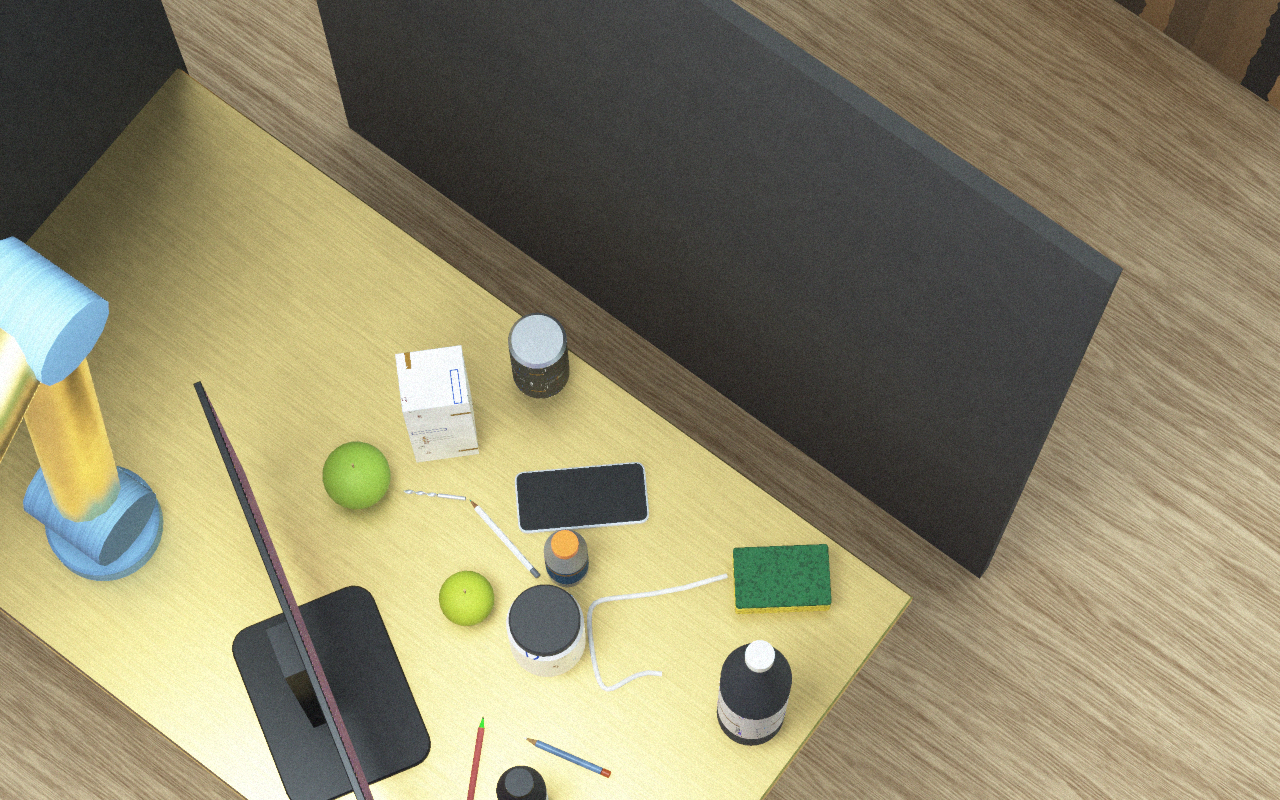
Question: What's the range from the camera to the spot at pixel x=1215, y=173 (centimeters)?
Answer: 419 cm.

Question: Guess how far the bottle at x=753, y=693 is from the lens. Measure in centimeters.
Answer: 305 cm.

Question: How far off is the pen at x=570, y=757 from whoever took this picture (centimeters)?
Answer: 325 cm.

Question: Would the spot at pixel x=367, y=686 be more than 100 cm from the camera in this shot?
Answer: Yep.

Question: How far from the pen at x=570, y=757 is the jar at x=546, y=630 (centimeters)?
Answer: 16 cm.

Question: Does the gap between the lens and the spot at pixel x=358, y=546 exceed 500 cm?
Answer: Nope.

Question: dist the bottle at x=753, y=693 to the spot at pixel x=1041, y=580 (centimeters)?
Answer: 105 cm.

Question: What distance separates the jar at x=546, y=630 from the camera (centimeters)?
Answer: 319 cm.

